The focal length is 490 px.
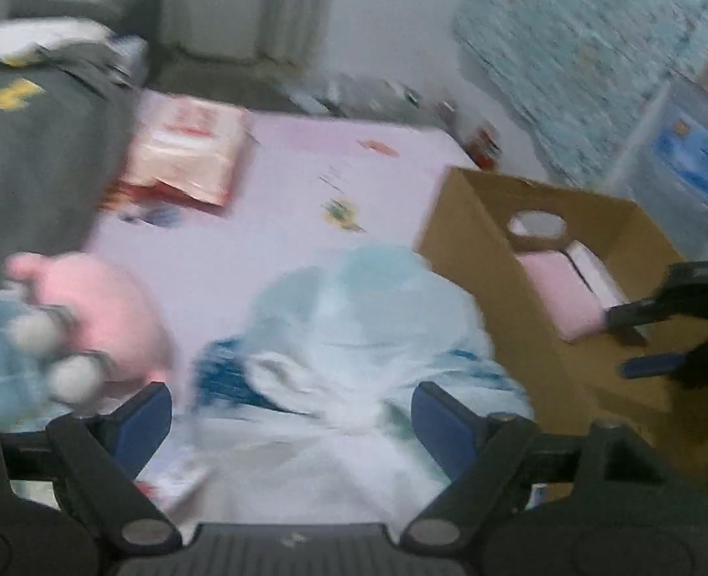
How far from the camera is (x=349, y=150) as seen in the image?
66.0 cm

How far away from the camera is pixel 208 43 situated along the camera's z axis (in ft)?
6.96

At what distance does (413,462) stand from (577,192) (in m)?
0.39

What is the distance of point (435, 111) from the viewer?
1.93 metres

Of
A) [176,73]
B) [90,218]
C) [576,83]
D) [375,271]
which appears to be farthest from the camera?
[176,73]

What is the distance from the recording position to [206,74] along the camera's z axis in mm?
1995

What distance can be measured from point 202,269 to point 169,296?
45mm

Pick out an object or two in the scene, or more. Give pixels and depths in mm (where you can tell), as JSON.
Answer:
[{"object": "pale blue plastic bag", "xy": [366, 329], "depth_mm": 283}, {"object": "water jug", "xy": [705, 158]}, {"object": "cardboard box", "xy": [476, 248], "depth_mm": 394}, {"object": "pink wipes pack", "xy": [190, 143], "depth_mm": 466}, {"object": "pink plush toy", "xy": [97, 308], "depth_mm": 265}]

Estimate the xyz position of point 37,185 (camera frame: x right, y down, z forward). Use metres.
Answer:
(-0.261, -0.086, 0.336)

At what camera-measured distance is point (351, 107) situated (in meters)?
1.89

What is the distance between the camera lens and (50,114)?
404 mm

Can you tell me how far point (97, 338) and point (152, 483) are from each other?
0.307ft

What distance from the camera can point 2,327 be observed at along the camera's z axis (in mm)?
225

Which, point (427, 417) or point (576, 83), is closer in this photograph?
point (427, 417)

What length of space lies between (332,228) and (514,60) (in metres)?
1.43

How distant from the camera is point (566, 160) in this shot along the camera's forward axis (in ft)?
4.47

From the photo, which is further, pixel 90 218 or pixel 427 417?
pixel 90 218

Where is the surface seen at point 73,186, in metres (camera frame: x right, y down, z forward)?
(-0.247, -0.090, 0.374)
